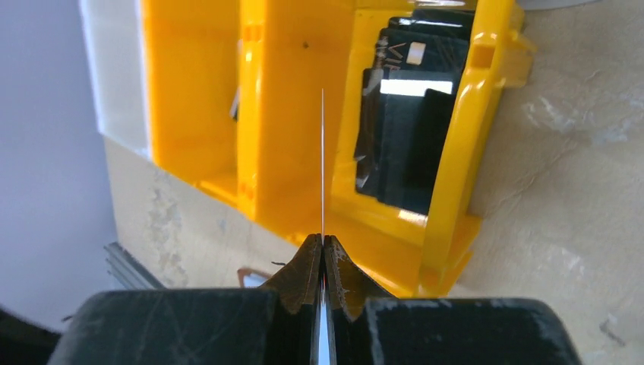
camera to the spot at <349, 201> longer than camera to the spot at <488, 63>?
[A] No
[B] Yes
B
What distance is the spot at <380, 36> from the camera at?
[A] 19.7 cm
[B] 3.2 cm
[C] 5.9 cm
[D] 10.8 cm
A
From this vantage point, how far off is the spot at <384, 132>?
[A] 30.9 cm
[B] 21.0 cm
B
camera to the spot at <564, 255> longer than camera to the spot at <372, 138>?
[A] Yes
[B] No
B
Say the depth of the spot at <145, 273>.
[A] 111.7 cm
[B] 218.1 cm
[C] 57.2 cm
C
